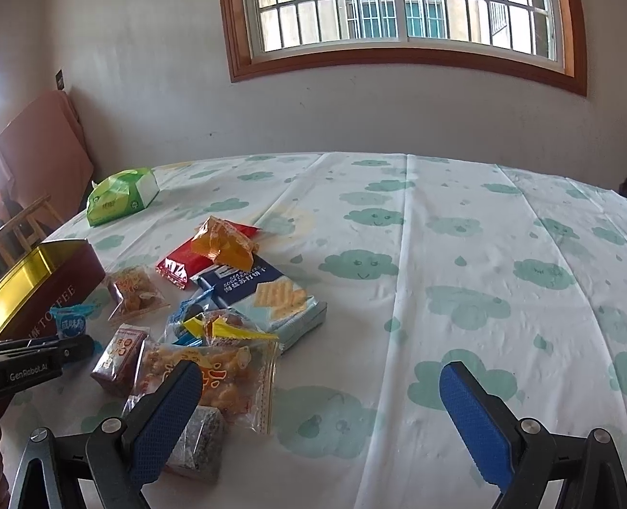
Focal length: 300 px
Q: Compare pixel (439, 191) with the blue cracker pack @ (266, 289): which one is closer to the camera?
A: blue cracker pack @ (266, 289)
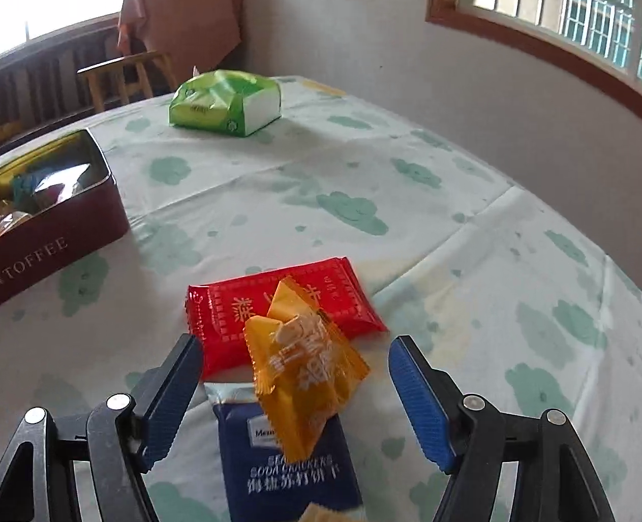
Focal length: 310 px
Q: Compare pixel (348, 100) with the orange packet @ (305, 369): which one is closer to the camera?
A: orange packet @ (305, 369)
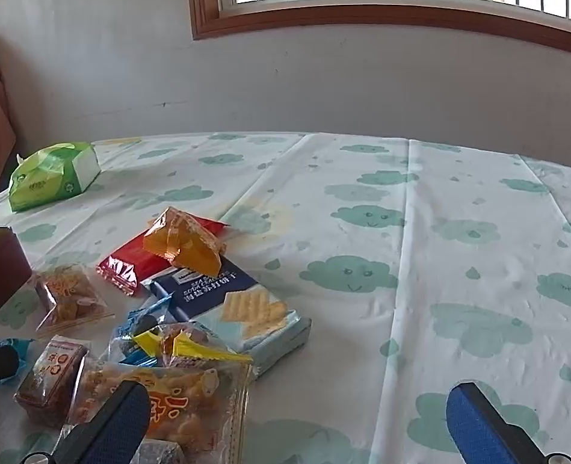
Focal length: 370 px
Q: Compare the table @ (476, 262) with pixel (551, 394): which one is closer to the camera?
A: pixel (551, 394)
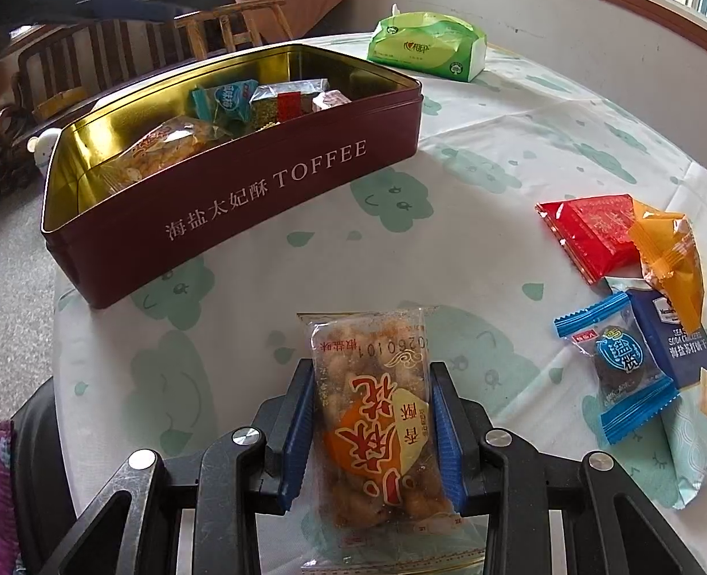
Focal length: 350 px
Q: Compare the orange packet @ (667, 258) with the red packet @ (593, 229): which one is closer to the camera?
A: orange packet
